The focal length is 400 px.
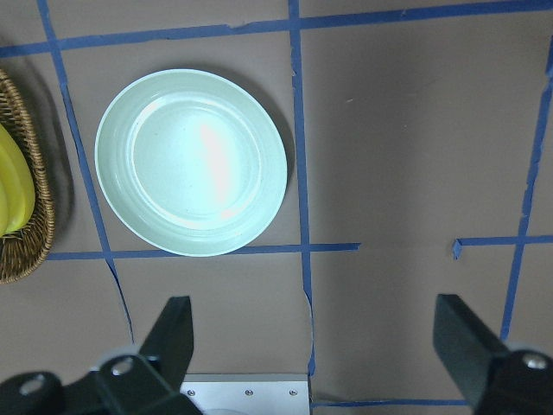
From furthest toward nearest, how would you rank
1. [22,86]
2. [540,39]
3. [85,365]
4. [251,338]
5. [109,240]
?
[85,365]
[251,338]
[109,240]
[22,86]
[540,39]

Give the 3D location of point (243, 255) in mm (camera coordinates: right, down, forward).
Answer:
(-47, 58, 473)

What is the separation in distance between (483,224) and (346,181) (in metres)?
0.159

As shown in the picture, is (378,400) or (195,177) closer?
(195,177)

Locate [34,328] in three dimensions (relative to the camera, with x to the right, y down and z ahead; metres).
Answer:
(-0.331, 0.162, 0.537)

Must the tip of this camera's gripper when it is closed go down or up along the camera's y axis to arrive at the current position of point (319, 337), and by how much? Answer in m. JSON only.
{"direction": "down", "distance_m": 0.128}

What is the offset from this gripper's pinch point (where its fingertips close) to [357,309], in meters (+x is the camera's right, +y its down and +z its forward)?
(0.079, 0.088, 0.335)

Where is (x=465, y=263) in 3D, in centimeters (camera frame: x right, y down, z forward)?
(20.8, 6.5, 46.1)

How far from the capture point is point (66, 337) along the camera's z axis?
53.9cm

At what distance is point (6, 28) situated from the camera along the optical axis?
0.392 m

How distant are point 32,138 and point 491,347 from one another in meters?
0.429

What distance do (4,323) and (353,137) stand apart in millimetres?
514

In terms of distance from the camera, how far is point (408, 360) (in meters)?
0.520

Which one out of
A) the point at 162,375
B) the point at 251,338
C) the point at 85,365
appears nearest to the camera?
the point at 162,375

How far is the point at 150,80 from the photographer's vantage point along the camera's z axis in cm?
37.9

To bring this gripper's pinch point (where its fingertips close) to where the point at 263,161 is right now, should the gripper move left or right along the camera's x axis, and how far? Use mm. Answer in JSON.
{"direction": "left", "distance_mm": 31}

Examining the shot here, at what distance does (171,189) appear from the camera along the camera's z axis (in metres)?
0.438

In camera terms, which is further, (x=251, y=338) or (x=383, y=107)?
(x=251, y=338)

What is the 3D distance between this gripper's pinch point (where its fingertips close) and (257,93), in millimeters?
287

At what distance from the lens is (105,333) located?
53.2cm

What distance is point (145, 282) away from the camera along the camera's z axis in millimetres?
496

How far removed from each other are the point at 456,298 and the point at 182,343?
94 mm

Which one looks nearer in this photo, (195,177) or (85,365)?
(195,177)

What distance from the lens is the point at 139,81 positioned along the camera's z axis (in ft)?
1.239

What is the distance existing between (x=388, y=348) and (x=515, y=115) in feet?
1.017

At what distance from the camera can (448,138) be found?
407mm
